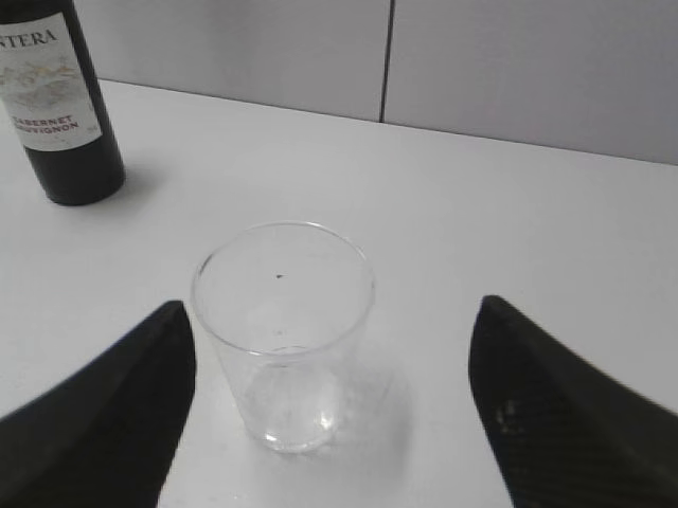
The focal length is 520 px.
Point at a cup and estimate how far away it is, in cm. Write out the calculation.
Location: (262, 283)
Edges: (255, 227), (341, 421)
Size in the image = sqrt((341 - 255)**2 + (421 - 227)**2) = 212 px
Actual size ~ 10.3 cm
Distance = focal length * actual size / size in the image = 520 * 10.3 / 212 = 25.3 cm
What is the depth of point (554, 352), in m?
0.09
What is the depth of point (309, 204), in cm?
38.6
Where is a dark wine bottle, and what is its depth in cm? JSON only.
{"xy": [50, 94], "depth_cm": 32.8}
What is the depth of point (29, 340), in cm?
29.3
